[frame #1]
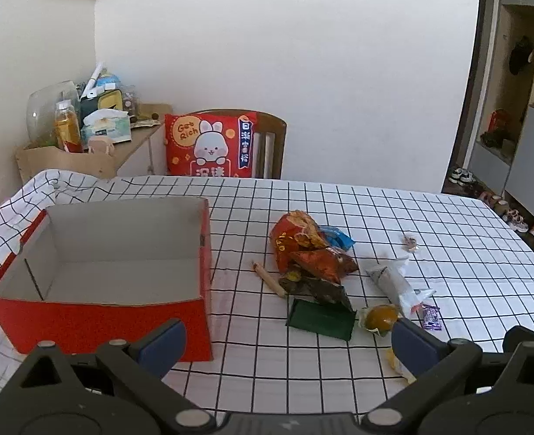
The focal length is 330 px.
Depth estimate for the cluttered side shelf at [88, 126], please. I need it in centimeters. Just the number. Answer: 86.9
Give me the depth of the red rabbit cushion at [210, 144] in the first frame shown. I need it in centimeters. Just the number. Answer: 119.3
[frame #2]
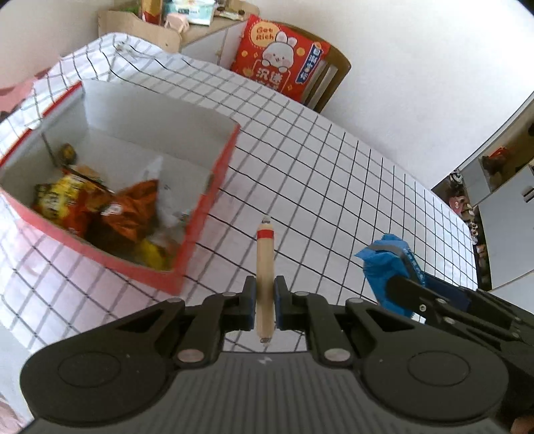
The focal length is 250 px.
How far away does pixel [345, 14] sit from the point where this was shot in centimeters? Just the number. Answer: 72.3
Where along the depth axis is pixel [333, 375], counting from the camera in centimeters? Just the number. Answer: 5.1
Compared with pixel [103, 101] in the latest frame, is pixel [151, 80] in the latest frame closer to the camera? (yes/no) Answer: No
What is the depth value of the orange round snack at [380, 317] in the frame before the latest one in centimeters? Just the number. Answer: 38.3
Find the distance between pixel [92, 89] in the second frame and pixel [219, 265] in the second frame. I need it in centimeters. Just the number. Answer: 33.3
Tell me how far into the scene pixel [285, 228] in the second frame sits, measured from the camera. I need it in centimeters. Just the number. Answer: 37.3
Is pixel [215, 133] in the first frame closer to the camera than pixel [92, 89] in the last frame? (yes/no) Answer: No
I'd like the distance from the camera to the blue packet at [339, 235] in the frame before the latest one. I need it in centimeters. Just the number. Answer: 52.9
